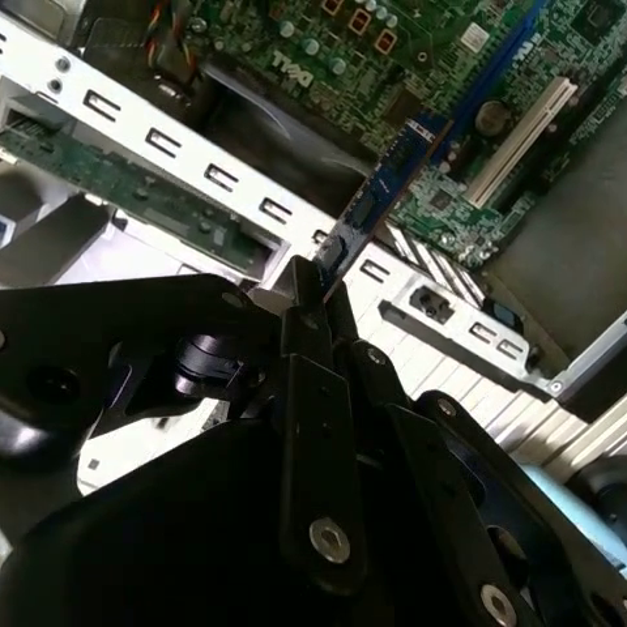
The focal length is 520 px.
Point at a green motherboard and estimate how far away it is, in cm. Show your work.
Pixel: (126, 186)
Endpoints: (9, 127), (265, 257)
Size in the image = sqrt((265 - 9)^2 + (257 - 127)^2) = 287 px
True size: about 15.8 cm
Distance = focal length * true size / size in the image = 520 * 15.8 / 287 = 28.6 cm
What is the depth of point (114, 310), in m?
0.090
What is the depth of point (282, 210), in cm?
18.4
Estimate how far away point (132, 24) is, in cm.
22.1
